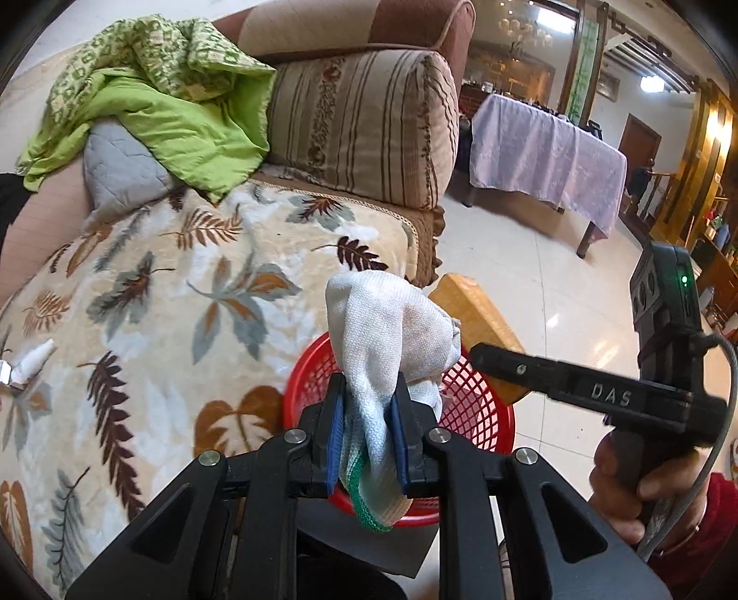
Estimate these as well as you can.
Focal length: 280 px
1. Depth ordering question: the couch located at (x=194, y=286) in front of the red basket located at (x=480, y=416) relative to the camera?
No.
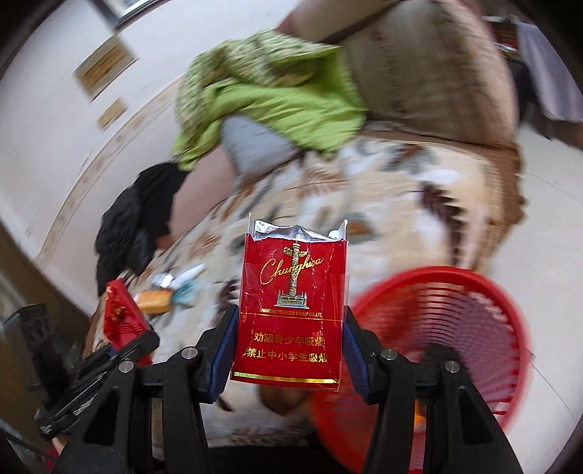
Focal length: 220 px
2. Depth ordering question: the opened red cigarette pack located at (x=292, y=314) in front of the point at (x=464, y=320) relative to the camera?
Yes.
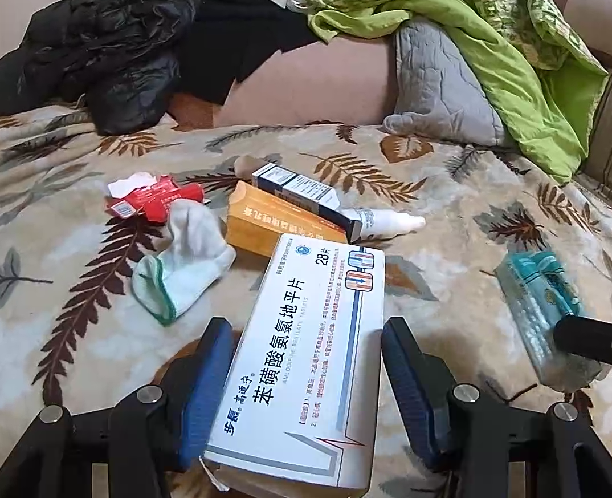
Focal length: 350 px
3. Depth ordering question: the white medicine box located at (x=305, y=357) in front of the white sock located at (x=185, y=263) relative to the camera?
Yes.
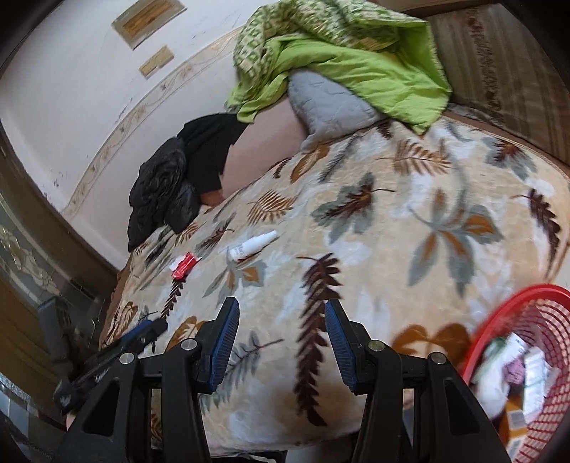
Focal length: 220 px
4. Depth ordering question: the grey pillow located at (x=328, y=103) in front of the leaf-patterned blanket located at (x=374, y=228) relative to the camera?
No.
